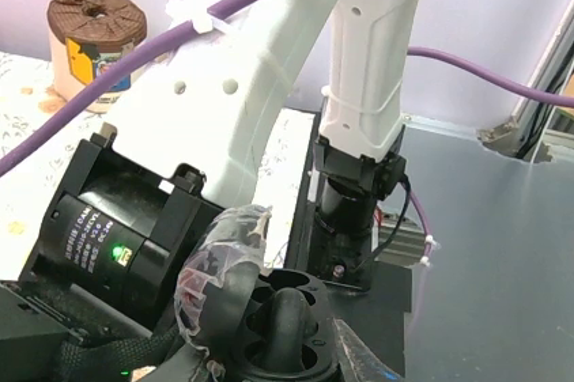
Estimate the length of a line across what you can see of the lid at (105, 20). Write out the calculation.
Actual span ≈ 11.5 cm
Edge pixels: (48, 20), (146, 20)
Span in pixels = 146 − 48 = 98 px
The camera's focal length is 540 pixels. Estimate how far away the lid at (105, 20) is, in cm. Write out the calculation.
Depth = focal length × actual span / span in pixels = 540 × 11.5 / 98 = 63.4 cm
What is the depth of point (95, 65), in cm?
65.0
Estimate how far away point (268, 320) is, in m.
0.11
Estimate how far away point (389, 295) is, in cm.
56.1
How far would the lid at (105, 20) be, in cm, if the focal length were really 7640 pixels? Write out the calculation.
Depth = focal length × actual span / span in pixels = 7640 × 11.5 / 98 = 896.5 cm
